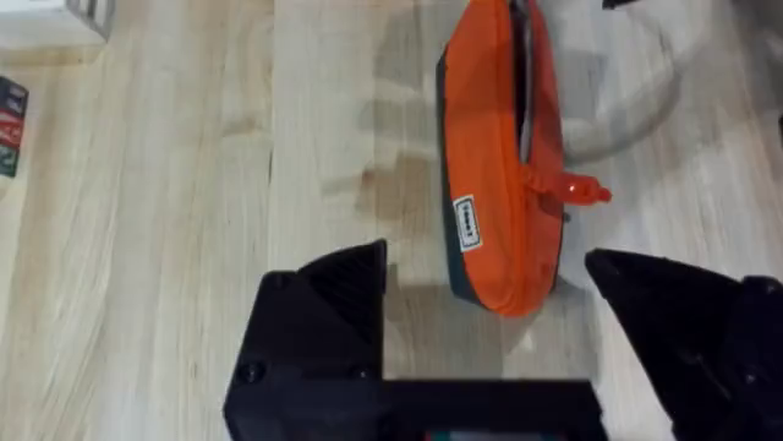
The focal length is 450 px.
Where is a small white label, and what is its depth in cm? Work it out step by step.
Location: (467, 221)
Edges: (462, 196), (471, 249)
Span in the image = √((471 - 462)² + (249 - 196)²) = 54 px
Actual span ≈ 3.7 cm
Depth = focal length × actual span / span in the image = 450 × 3.7 / 54 = 30.8 cm
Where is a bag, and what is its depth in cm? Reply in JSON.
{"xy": [508, 161], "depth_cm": 25.9}
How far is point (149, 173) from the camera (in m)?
0.395
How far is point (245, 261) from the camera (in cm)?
36.7
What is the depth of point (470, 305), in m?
0.340
